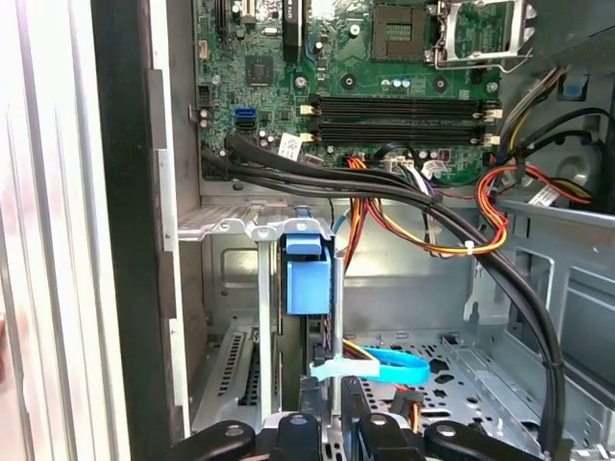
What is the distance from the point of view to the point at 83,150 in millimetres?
316

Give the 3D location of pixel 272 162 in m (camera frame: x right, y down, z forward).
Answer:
(-0.023, -0.046, 0.244)

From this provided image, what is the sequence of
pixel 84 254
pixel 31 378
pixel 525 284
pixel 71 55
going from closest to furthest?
pixel 525 284 < pixel 71 55 < pixel 84 254 < pixel 31 378

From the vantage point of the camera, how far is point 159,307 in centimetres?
16.7

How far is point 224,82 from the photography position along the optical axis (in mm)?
297

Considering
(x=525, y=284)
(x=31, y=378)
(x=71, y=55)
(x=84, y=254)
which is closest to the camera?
(x=525, y=284)

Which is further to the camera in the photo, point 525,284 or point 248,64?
point 248,64

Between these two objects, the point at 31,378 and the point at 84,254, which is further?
the point at 31,378

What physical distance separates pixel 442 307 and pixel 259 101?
250 millimetres

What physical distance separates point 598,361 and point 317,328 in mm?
207

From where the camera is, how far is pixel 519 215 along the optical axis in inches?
11.21

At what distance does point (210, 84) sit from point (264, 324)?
200mm

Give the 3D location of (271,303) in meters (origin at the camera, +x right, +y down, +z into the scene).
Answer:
(-0.018, 0.035, 0.192)

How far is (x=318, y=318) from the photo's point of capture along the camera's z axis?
7.62 inches

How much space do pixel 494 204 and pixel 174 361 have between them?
265mm

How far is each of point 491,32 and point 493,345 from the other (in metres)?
0.26

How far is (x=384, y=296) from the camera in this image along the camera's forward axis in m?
0.36

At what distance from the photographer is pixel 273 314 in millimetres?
193

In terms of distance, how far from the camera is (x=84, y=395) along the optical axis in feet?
1.18

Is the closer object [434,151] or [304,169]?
[304,169]

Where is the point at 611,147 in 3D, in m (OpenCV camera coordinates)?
(0.257, -0.074, 0.318)

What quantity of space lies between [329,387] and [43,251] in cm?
28.1

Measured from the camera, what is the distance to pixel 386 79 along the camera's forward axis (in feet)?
1.00
